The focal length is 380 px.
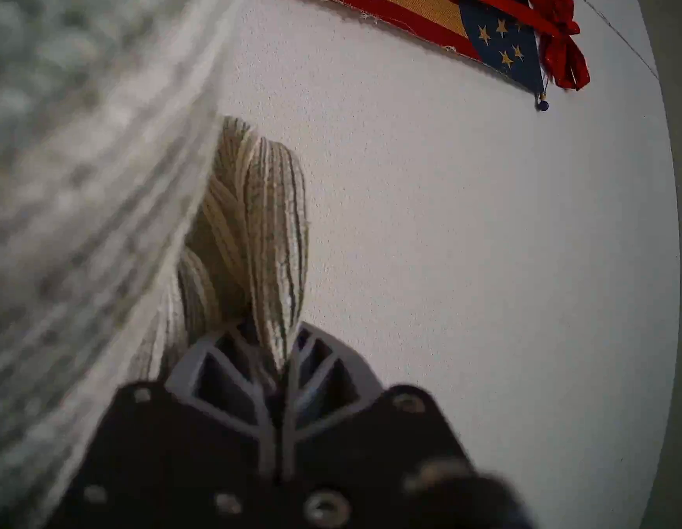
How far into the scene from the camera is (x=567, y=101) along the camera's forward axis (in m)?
0.803

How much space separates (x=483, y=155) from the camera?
599mm

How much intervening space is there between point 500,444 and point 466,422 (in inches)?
4.77

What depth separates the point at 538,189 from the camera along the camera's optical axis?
2.310 ft

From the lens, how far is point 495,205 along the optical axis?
24.30 inches

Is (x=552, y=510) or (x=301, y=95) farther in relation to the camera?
(x=552, y=510)

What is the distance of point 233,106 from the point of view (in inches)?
13.65

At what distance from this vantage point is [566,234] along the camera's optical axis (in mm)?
775

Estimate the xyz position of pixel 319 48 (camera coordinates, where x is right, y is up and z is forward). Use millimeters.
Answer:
(-19, 246, 407)

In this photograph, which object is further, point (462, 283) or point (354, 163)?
point (462, 283)

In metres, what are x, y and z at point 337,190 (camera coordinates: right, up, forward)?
(-0.001, 0.082, 0.428)

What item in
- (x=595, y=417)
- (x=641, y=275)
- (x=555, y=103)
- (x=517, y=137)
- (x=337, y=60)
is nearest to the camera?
(x=337, y=60)

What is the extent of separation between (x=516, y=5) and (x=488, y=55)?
16.1 cm

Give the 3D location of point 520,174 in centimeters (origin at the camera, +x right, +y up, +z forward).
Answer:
(31.2, 15.0, 66.5)

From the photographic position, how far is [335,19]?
420 millimetres

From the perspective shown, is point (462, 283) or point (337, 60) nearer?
point (337, 60)

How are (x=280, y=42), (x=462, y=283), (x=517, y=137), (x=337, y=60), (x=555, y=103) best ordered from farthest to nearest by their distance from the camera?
(x=555, y=103), (x=517, y=137), (x=462, y=283), (x=337, y=60), (x=280, y=42)

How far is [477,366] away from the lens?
0.592m

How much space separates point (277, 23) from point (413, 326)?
1.300ft

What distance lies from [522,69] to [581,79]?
0.762 feet

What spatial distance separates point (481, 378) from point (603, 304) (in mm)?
514

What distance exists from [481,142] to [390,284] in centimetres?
29.0

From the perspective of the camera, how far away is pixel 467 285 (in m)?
0.573
